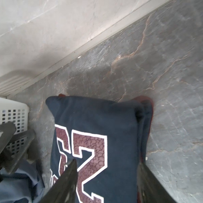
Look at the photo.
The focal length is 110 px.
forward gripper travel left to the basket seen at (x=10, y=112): 0.232 m
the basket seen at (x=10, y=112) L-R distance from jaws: left: 0.290 m
